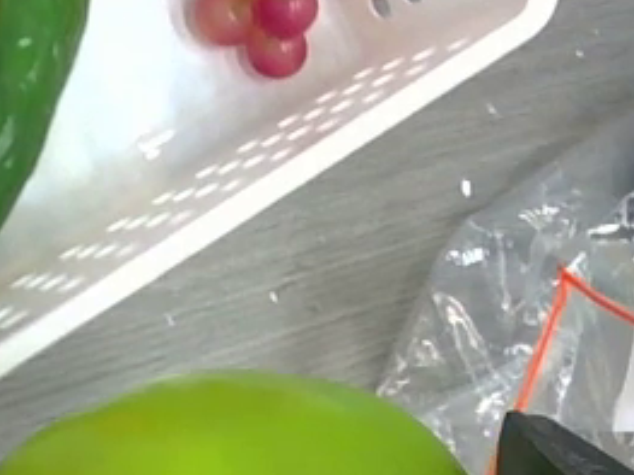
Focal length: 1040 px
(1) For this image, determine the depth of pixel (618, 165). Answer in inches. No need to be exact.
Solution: 15 inches
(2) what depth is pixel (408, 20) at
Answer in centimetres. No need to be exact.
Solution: 31 centimetres
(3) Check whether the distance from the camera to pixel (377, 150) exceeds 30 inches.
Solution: no
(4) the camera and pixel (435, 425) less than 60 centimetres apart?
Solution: yes
